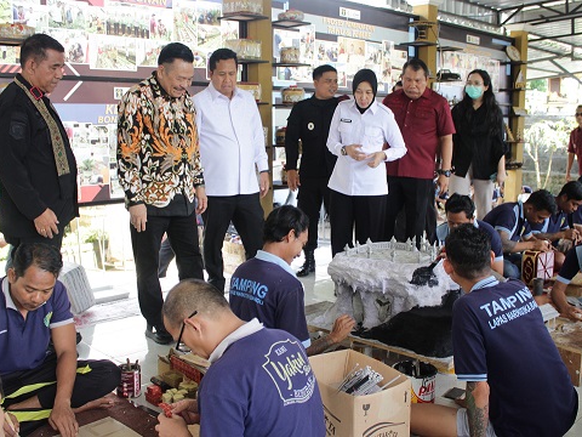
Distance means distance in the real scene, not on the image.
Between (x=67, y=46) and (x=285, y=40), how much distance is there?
7.77ft

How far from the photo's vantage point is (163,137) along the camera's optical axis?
11.9 ft

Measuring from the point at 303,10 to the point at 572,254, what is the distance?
151 inches

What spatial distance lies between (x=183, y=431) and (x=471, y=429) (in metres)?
1.06

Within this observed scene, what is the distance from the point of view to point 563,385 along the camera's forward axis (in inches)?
92.1

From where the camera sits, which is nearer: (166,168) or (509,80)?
(166,168)

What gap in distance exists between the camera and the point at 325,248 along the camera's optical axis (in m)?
6.92

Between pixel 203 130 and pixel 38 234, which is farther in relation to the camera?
pixel 203 130

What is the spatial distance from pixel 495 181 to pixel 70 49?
3.77 m

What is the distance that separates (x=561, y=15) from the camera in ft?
34.5

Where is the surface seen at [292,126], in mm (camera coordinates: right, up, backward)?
(15, 781, -5395)

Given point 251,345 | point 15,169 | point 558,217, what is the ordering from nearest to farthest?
1. point 251,345
2. point 15,169
3. point 558,217

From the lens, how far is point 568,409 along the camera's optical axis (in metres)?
2.36

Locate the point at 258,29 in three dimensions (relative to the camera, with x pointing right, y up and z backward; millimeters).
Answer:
(-302, 1769, -5928)

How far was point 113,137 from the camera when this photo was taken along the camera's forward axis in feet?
16.6

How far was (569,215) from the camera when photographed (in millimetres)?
5447

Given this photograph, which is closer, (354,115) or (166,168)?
(166,168)

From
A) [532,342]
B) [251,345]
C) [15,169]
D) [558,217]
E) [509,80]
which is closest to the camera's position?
[251,345]

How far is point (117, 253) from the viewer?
5.90 metres

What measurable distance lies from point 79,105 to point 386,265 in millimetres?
2837

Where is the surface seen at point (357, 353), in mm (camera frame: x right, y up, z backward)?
(281, -574, -2687)

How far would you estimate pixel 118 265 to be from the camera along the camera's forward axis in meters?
5.94

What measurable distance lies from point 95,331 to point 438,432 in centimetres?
240
